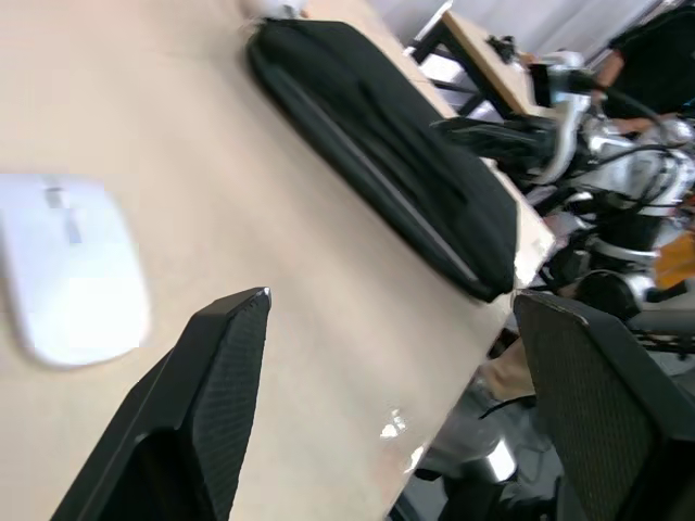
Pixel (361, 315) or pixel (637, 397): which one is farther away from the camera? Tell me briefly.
Between pixel (637, 397) and pixel (361, 315), the one that lies farther from the camera is pixel (361, 315).

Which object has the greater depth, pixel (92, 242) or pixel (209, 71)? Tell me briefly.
From the camera's viewpoint, the farther of pixel (92, 242) and pixel (209, 71) is pixel (209, 71).

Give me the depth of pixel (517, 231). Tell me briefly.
The camera is separated from pixel (517, 231) by 53.9 centimetres.

